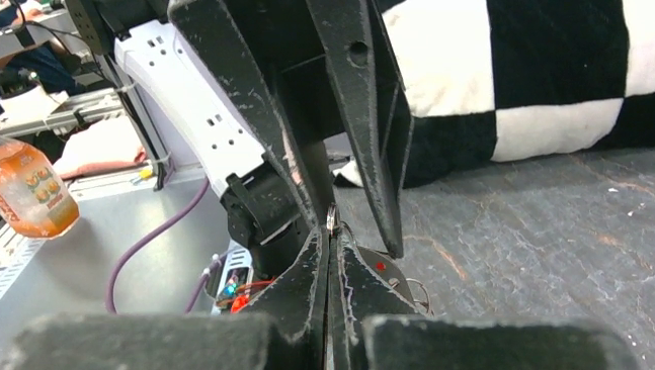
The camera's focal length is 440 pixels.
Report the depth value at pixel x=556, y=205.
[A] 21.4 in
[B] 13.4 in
[A]
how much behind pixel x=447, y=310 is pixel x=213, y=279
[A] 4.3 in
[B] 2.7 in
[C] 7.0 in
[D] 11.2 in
[A]
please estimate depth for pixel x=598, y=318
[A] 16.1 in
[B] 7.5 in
[A]
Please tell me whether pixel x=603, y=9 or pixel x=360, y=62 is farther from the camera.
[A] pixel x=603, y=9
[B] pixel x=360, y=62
[A]
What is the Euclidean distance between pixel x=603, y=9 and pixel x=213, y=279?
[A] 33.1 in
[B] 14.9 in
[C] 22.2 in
[C]
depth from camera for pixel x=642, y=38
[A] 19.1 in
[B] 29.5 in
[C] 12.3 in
[A]
